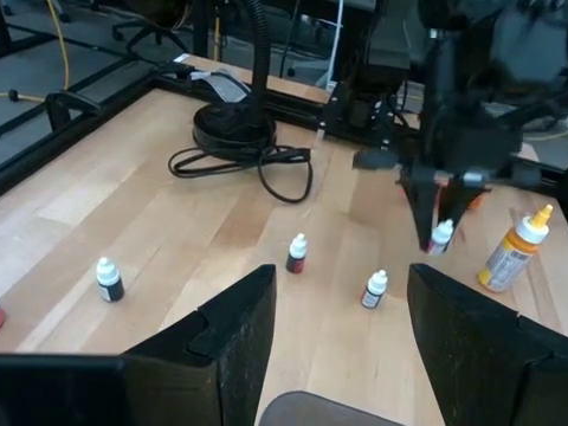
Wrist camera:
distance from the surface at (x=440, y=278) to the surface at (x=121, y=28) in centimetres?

The direct distance between the surface at (x=440, y=278) and the surface at (x=121, y=28) works out to 361.7 centimetres.

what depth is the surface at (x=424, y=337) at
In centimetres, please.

From where the picture was taken, the surface at (x=424, y=337) is about 9.2 centimetres away.

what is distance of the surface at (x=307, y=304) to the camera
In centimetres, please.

The depth at the surface at (x=307, y=304) is 38.9 centimetres.

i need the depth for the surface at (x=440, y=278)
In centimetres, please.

The camera is separated from the surface at (x=440, y=278) by 9.4 centimetres.

